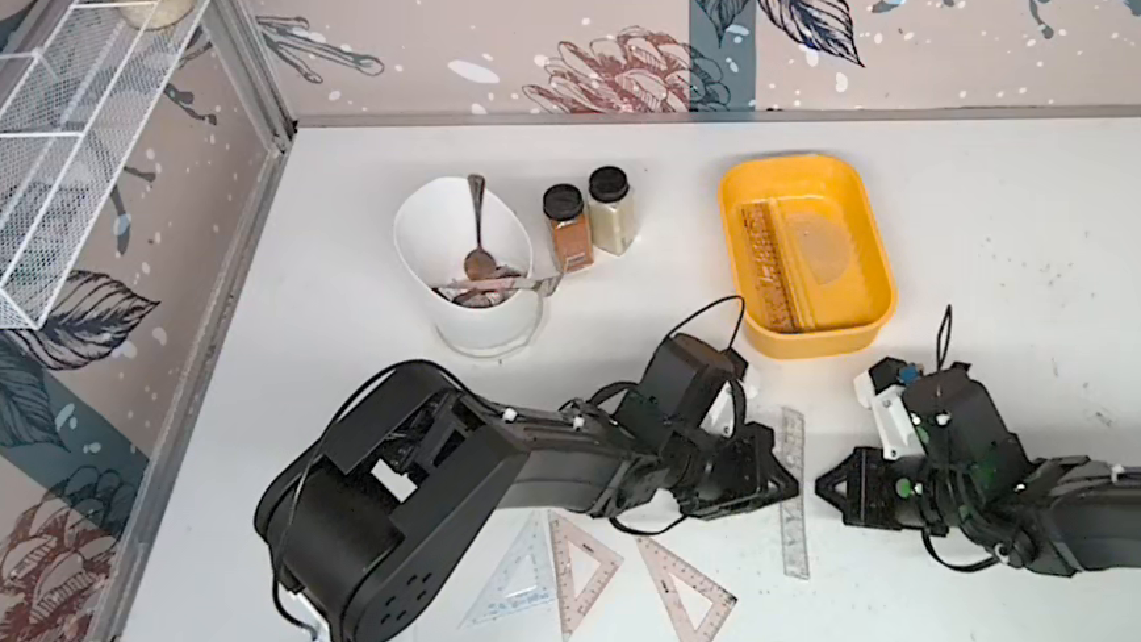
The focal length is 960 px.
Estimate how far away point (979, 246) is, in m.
1.106
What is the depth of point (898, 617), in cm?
84.5
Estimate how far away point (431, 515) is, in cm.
49.3
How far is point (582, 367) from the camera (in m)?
0.997
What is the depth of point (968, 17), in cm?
119.2
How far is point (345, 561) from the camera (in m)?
0.482
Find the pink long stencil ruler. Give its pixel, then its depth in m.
(767, 242), 1.094 m
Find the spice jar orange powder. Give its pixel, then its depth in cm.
(573, 234), 102.9 cm
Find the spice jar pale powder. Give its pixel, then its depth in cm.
(613, 211), 103.6 cm
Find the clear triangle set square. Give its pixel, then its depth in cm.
(498, 603), 85.0 cm
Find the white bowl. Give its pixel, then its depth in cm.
(497, 316), 94.0 cm
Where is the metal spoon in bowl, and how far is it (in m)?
(480, 265), 1.025 m
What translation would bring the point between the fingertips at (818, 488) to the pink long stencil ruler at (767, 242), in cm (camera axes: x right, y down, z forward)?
-3.3, -22.4, 18.7
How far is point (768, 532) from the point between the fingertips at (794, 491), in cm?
4.5
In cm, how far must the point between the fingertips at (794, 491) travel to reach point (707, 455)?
14.0
